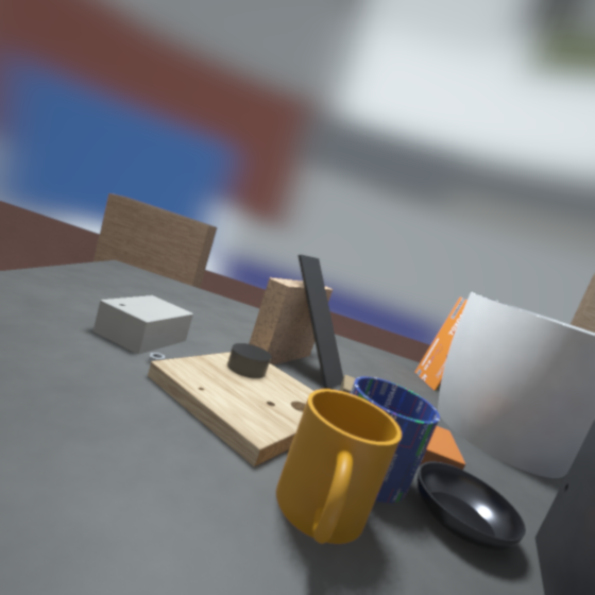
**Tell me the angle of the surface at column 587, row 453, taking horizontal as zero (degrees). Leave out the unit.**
90

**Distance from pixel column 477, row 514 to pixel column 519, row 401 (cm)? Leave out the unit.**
16.9

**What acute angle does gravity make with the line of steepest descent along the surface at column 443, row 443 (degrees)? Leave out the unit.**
90

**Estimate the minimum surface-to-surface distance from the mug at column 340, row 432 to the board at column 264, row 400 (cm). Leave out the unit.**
2.1

